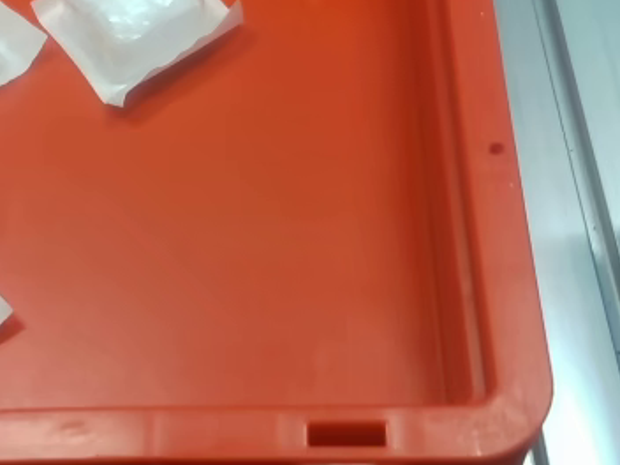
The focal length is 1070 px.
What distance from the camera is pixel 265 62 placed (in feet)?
1.51

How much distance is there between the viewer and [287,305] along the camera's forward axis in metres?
0.40

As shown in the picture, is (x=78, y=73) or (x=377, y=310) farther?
(x=78, y=73)

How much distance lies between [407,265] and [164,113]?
0.12 meters

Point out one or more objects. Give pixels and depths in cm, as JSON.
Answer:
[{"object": "red box", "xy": [189, 444], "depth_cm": 29.6}]

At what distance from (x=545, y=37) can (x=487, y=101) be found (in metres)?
0.13

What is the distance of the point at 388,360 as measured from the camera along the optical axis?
0.39 m

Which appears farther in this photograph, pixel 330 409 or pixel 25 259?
pixel 25 259

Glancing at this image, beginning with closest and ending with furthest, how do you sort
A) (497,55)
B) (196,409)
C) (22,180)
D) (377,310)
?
(196,409) → (497,55) → (377,310) → (22,180)

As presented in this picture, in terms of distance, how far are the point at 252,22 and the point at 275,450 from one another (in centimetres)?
23.5

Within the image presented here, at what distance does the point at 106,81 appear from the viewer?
17.77 inches

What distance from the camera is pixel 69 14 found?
0.46 meters

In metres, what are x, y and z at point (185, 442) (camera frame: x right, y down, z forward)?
(-0.034, 0.058, 0.296)

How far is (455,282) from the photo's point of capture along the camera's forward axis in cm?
35.3

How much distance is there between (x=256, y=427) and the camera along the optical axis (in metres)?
0.30

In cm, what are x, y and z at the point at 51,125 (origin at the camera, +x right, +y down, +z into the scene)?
(-10.9, -4.5, 44.7)

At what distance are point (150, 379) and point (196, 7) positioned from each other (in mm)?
161

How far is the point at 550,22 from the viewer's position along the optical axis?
1.544 feet
